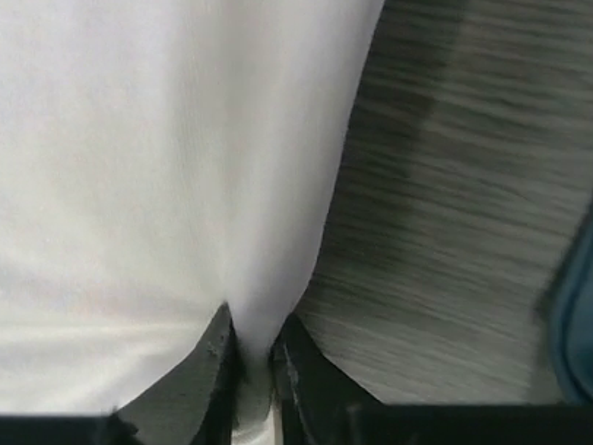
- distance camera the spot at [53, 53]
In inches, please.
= 5.7
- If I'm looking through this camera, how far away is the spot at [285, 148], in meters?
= 0.133
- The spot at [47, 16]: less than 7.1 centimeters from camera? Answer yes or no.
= no
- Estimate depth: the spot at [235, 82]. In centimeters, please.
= 13.4
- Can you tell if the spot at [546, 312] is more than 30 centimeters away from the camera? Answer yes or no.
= no
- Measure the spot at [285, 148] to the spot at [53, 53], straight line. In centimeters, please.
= 6.6
